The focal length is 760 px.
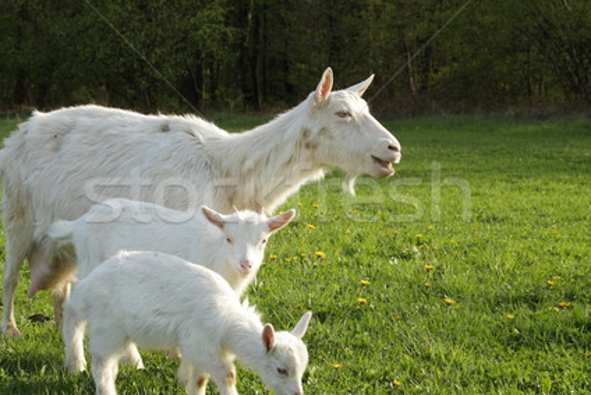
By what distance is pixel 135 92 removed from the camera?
121 ft

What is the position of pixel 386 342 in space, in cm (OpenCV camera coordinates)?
(65, 104, 542)

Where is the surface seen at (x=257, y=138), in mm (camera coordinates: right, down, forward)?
(-317, -484, 6226)

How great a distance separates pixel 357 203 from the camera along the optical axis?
12.5 m

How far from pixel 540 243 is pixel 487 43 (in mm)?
27332

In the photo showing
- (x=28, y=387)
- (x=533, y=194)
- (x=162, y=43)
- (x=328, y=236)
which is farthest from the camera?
(x=162, y=43)

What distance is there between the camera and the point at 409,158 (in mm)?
19336

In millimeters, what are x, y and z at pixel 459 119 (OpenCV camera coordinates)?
(6493, -3098, 30104)

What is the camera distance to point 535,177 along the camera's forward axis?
15.7 metres

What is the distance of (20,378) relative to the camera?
4707 millimetres

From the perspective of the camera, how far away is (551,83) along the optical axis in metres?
36.1

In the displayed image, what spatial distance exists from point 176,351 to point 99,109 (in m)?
2.42

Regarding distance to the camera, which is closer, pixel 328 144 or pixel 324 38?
pixel 328 144

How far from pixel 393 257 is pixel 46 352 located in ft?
13.1

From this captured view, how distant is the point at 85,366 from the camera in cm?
498

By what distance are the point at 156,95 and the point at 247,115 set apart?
7.70 meters

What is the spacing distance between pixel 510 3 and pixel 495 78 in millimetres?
4548

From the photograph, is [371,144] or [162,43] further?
[162,43]

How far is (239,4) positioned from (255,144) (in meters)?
37.4

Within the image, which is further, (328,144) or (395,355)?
(328,144)

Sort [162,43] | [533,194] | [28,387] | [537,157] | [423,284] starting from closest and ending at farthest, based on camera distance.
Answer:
[28,387]
[423,284]
[533,194]
[537,157]
[162,43]

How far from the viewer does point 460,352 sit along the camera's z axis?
514cm

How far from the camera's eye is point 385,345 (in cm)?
533
